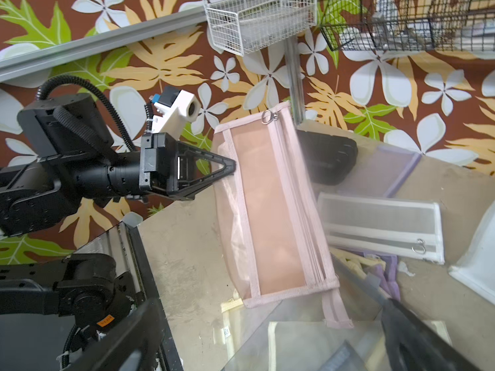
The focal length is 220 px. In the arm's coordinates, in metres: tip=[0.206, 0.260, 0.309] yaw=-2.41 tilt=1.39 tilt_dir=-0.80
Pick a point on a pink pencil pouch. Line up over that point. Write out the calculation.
Pink pencil pouch: pixel (278, 262)
Where the gripper would land: below the image
Gap right in the image ≈ -0.017 m
Gap up in the image ≈ 0.108 m
Image right, in the arm's axes = (cos(yaw), sin(yaw)) = (cos(-2.41), sin(-2.41)) = (-0.744, -0.668)
Image up, in the arm's axes = (-sin(yaw), cos(yaw)) = (0.668, -0.744)
Move = gap right × image right + gap up × image up = -0.017 × (-0.744, -0.668) + 0.108 × (0.668, -0.744) = (0.085, -0.069) m
Target = tip + move = (0.206, 0.260) + (0.085, -0.069) = (0.291, 0.191) m
Length of the move = √(0.085² + (-0.069)²) = 0.109 m
Lined up before the move (within 0.02 m)? 0.109 ≥ 0.02, so no
